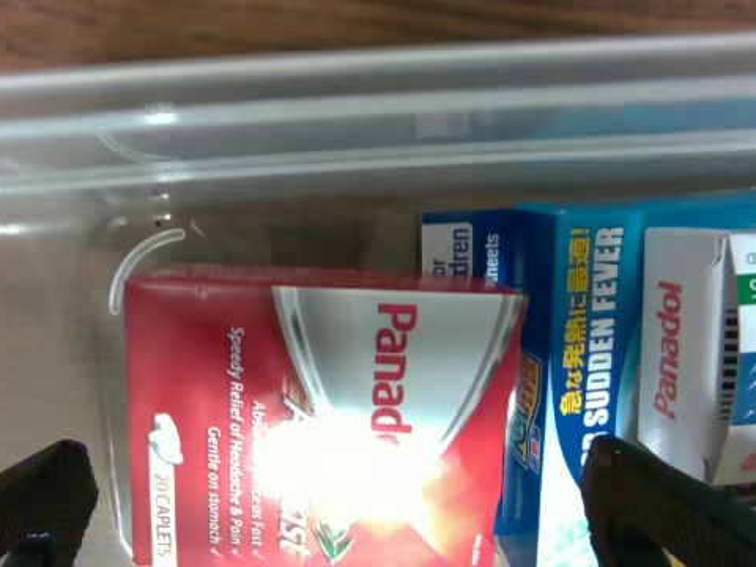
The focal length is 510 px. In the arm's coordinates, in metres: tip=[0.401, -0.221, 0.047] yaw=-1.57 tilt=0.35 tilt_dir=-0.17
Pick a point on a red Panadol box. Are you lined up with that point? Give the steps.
Red Panadol box: at (323, 377)
Spot straight below the gripper: (316, 429)
Gap right in the image ≈ 0.001 m
Gap up in the image ≈ 0.012 m
Image right, in the arm's axes = (cos(yaw), sin(yaw)) = (cos(-1.57), sin(-1.57)) = (0.001, -1.000)
Image up, in the arm's axes = (-sin(yaw), cos(yaw)) = (1.000, 0.001)
Move = gap right × image right + gap up × image up = 0.001 × (0.001, -1.000) + 0.012 × (1.000, 0.001) = (0.012, -0.001) m
New position = tip + move = (0.401, -0.221) + (0.012, -0.001) = (0.413, -0.222) m
Distance to move = √(0.012² + (-0.001)²) = 0.012 m
Lined up (within 0.02 m)? 0.012 < 0.02, so yes
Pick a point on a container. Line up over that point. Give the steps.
Container: at (14, 188)
Spot straight below the gripper: (316, 429)
Gap right in the image ≈ -0.083 m
Gap up in the image ≈ 0.054 m
Image right, in the arm's axes = (cos(yaw), sin(yaw)) = (cos(-1.57), sin(-1.57)) = (0.001, -1.000)
Image up, in the arm's axes = (-sin(yaw), cos(yaw)) = (1.000, 0.001)
Move = gap right × image right + gap up × image up = -0.083 × (0.001, -1.000) + 0.054 × (1.000, 0.001) = (0.054, 0.083) m
New position = tip + move = (0.401, -0.221) + (0.054, 0.083) = (0.455, -0.138) m
Distance to move = √(0.054² + 0.083²) = 0.099 m
Already lined up (within 0.02 m)? 0.099 ≥ 0.02, so no
